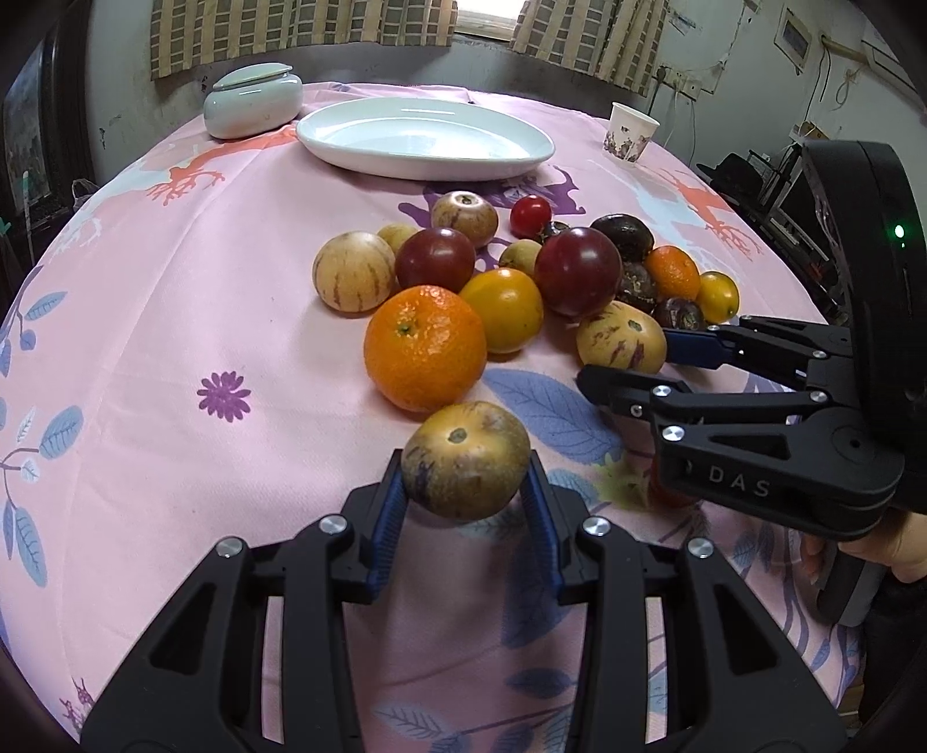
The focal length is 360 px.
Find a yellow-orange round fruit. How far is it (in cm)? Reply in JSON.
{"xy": [507, 302], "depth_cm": 14.7}
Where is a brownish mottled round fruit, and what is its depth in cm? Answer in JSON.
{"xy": [464, 461], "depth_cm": 9.6}
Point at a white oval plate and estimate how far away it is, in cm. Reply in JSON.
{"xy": [391, 136], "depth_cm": 31.7}
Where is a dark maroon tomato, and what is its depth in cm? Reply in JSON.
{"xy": [577, 267], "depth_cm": 13.7}
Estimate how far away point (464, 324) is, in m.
0.126
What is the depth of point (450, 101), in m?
0.366
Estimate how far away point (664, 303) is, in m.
0.192
